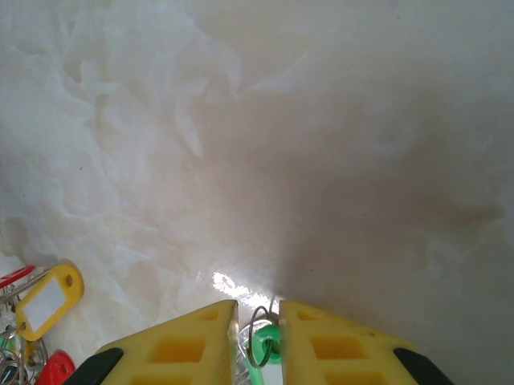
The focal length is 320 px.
**Question:** Does reaching the red tag located at (20, 273) mean moving the hand left or right?
**Answer:** Left

**Question:** Does reaching the yellow tag located at (59, 290) mean moving the hand left or right?
**Answer:** Left

**Question:** Does reaching the red-tagged key located at (59, 366) mean moving the hand left or right?
**Answer:** Left

**Question:** Work out whether, in its camera frame, the gripper shifts up or down to point straight at the red-tagged key located at (59, 366).
**Answer:** Down

**Question:** How far forward is the yellow tag located at (59, 290), measured from the fingertips along where the gripper points?
**Answer:** 4.9 cm

